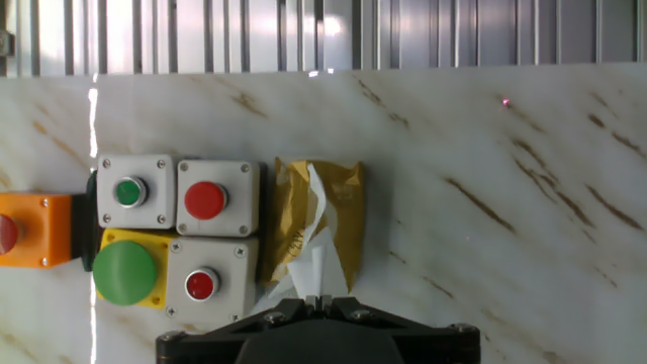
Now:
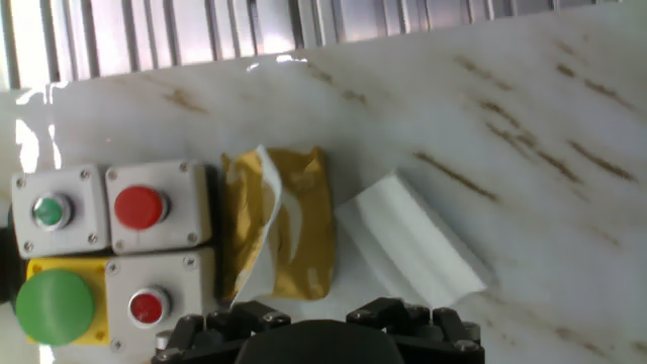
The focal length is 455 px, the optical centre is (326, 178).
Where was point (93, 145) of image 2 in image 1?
[164, 132]
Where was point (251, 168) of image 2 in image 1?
[299, 174]
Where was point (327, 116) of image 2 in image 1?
[370, 134]
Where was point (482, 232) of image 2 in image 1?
[496, 256]
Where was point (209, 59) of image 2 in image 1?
[275, 69]
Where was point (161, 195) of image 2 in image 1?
[223, 191]
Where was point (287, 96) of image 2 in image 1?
[338, 112]
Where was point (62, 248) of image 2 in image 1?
[134, 223]
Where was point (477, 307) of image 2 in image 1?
[479, 322]
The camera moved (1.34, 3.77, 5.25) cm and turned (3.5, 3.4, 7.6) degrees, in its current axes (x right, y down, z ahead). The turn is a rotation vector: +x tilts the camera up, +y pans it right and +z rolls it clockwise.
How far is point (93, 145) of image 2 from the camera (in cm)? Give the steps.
In image 1: (164, 132)
Lens distortion: small
Corrected for the turn = (164, 132) rotated by (-3.5, -3.4, -7.6) degrees = (131, 183)
Shift in x = 131 - 93 = 38 px
Pixels from centre = 131 - 326 = -195 px
Depth = (focal length * move right - pixels from centre * move ahead) / shift = (455 * 1.34 - (-195) * 5.25) / 38 = (609.7 - (-1023.75)) / 38 = 1633.45 / 38 = 43.0 cm
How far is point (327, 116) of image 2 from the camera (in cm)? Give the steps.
In image 1: (370, 134)
Lens distortion: small
Corrected for the turn = (370, 134) rotated by (-3.5, -3.4, -7.6) degrees = (338, 158)
Shift in y = 158 - 116 = 42 px
Pixels from centre = 158 - 178 = -20 px
Depth = (focal length * move down - pixels from centre * move ahead) / shift = (455 * 3.77 - (-20) * 5.25) / 42 = (1715.35 - (-105)) / 42 = 1820.35 / 42 = 43.3 cm
